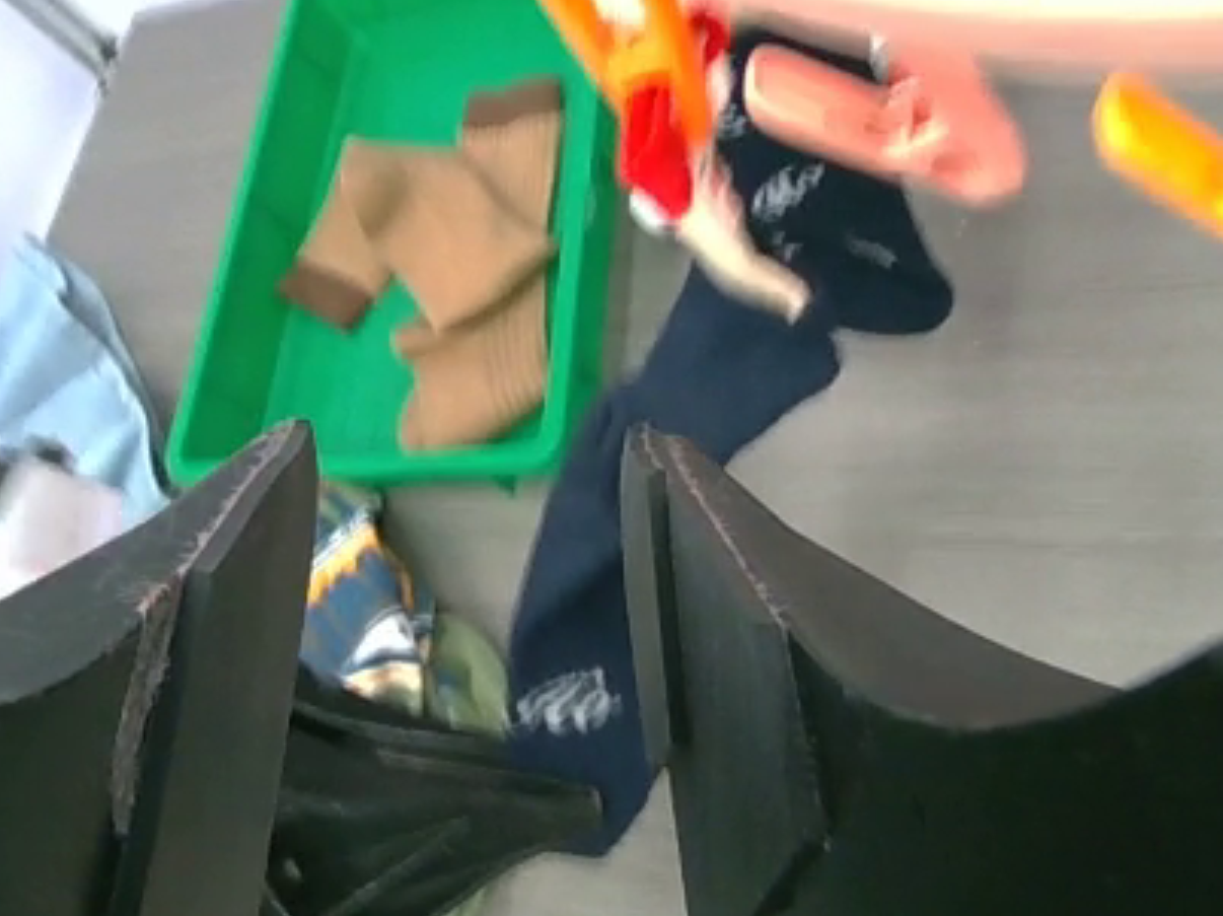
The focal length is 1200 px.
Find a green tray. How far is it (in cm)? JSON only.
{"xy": [430, 19], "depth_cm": 82.1}
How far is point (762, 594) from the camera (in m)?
0.091
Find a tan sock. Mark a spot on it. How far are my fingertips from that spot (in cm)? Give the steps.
Where the fingertips would meet: pixel (468, 459), depth ~ 14.9 cm
Tan sock: pixel (436, 223), depth ~ 68.5 cm
Forward = object depth - fingertip depth = 68.5 - 14.9 = 53.6 cm
Right of the fingertips ~ -2.9 cm
Down from the fingertips ~ -7.0 cm
Distance = sqrt(forward**2 + right**2 + down**2) = sqrt(53.6**2 + (-2.9)**2 + (-7.0)**2) = 54.1 cm
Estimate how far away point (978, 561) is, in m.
0.501
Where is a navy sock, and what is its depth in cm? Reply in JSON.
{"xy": [725, 369], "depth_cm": 29.6}
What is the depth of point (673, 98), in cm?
25.5
